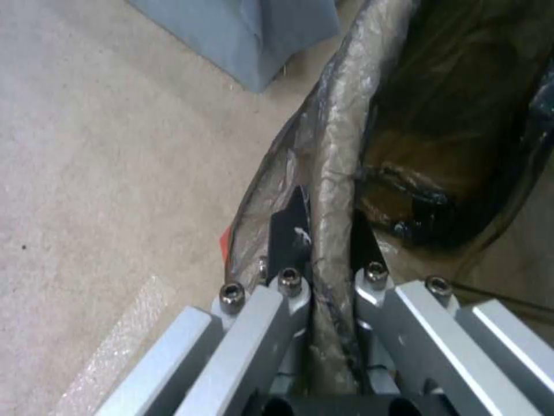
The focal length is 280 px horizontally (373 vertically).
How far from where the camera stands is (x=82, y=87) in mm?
583

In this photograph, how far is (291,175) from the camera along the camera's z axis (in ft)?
0.496

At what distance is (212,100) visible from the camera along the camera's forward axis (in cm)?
58.8

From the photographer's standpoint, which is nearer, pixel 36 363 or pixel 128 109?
pixel 36 363

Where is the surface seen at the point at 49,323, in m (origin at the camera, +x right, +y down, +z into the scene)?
(-0.326, 0.118, 0.403)

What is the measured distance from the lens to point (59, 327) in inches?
15.82

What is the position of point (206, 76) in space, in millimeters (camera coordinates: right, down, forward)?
(-151, -222, 613)

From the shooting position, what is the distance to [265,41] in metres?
0.479

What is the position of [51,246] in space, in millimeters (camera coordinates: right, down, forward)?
(-359, 40, 448)

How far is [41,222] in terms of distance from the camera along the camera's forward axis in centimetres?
46.2

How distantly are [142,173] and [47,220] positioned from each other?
15.8 centimetres

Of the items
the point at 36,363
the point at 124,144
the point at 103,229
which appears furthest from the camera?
the point at 124,144

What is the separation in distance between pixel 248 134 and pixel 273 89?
107 mm

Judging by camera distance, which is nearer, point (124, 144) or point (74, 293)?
point (74, 293)

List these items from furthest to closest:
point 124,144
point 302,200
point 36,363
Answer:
1. point 124,144
2. point 36,363
3. point 302,200

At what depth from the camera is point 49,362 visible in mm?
384

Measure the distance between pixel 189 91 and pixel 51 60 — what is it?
31.1 centimetres

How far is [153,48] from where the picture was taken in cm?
64.0

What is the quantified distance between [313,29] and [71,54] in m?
0.540

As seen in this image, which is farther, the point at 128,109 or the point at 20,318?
the point at 128,109

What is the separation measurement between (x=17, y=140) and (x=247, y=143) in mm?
430

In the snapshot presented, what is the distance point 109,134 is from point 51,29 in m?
0.305

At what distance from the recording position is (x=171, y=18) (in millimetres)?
619
